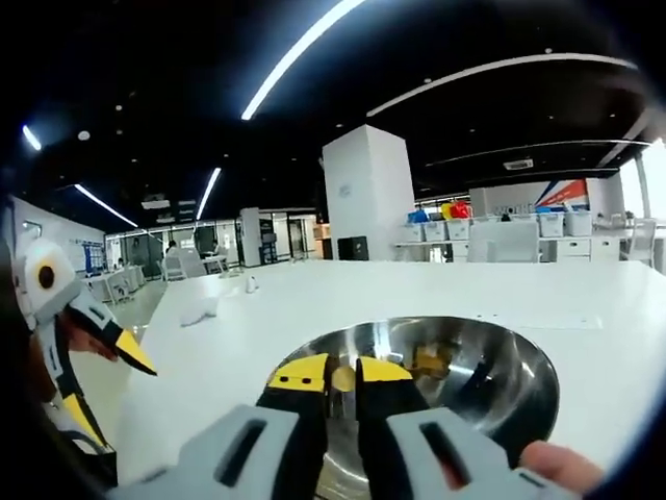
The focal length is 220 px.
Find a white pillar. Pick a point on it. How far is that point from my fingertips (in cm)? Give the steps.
Where the fingertips would meet: pixel (361, 340), depth ≈ 12.8 cm
White pillar: pixel (366, 161), depth ≈ 295.3 cm
Forward = object depth - fingertip depth = 295.3 - 12.8 = 282.5 cm
Right of the fingertips ≈ 32.4 cm
Down from the fingertips ≈ -132.8 cm
Distance = √(forward² + right² + down²) = √(282.5² + 32.4² + (-132.8)²) = 313.8 cm
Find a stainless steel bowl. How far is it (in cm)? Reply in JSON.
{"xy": [475, 369], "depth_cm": 13.7}
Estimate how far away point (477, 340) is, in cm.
16.1
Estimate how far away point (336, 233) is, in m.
3.550
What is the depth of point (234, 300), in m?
0.691
